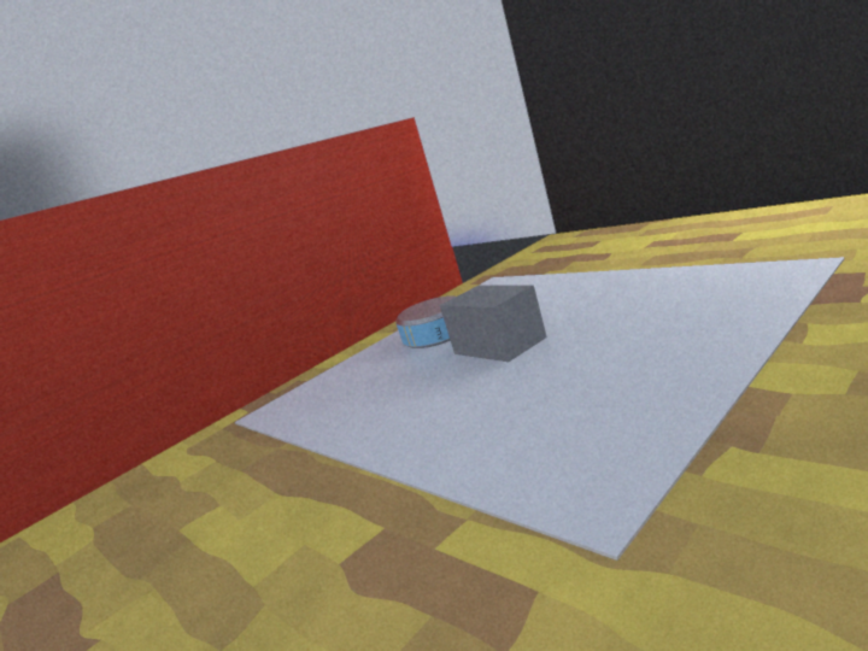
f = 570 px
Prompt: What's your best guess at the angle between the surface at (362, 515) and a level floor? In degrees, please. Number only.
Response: 0

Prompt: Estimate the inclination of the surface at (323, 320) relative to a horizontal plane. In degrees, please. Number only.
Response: 90

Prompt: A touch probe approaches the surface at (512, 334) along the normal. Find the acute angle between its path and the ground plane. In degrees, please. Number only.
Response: 0

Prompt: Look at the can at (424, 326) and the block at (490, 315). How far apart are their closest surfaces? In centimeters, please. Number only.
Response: 3

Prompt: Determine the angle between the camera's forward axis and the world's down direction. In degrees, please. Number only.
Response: 74

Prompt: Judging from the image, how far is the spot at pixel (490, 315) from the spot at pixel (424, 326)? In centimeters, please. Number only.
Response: 12

